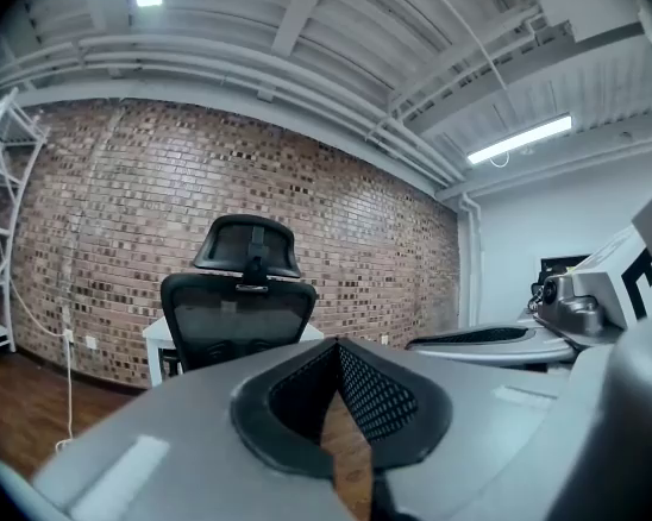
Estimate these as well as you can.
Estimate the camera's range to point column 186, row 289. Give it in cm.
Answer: That's 42.5 cm.
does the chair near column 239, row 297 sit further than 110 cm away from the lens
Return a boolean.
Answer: False
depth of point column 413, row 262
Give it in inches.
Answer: Depth: 81.6 in.
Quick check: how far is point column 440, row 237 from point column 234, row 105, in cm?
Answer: About 303.6 cm, straight-line.
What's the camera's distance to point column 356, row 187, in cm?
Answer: About 172.9 cm.
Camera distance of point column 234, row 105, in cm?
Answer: Point column 234, row 105 sits about 117.2 cm away.
